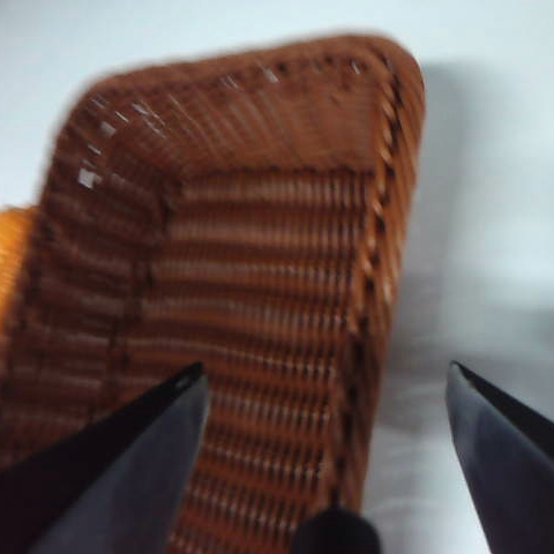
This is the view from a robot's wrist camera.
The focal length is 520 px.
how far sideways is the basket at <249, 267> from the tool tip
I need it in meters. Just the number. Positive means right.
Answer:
-0.039
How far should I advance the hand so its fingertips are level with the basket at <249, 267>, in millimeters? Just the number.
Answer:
129
